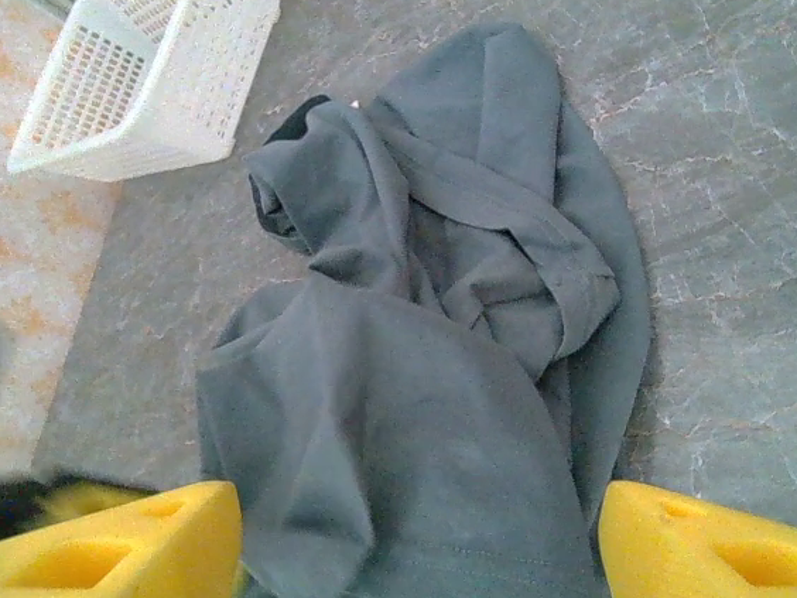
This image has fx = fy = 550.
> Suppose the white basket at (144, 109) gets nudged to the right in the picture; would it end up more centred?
Yes.
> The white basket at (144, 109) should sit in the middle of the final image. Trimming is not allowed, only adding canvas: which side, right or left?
Left.
